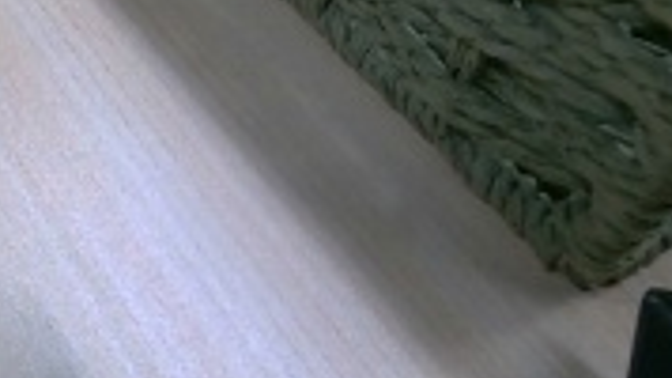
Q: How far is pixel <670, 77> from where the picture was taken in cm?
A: 8.7
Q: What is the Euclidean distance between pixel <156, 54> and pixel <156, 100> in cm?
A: 0.9
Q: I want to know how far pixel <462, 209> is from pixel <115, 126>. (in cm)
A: 5.2
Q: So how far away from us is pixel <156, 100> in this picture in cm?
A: 12.6
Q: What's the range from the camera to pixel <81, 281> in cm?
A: 10.6
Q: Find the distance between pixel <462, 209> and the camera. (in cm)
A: 12.0
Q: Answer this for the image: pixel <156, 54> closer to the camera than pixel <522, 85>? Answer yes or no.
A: No
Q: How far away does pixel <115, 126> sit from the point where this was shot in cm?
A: 12.2
